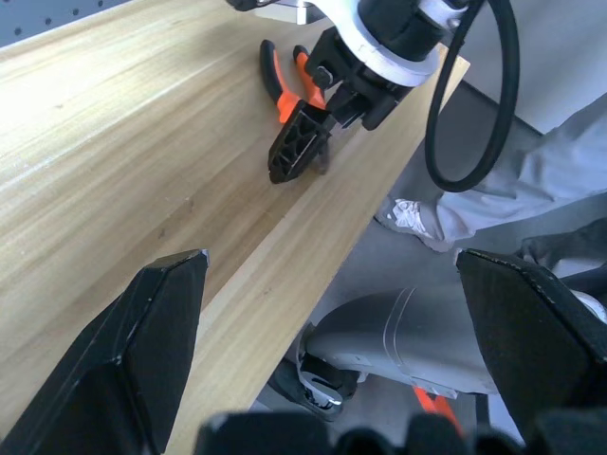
Give me the range from the camera to point [576, 351]. Answer in centimetres.
Answer: 6.2
Can you tell how far point [235, 36] is from the camera? Answer in centimetres.
Answer: 36.1
How far is point [42, 255] from where the picture was taken? Answer in centimetres.
Answer: 21.7
How far into the scene is point [285, 152], counting from the camera? Answer in centimetres.
Answer: 26.7
How far off is point [169, 35] from whoever took this picture? Answer in centimetres.
Answer: 33.5
Tell me the distance from the viewpoint to point [73, 83]. Answer in centimetres.
Answer: 27.7
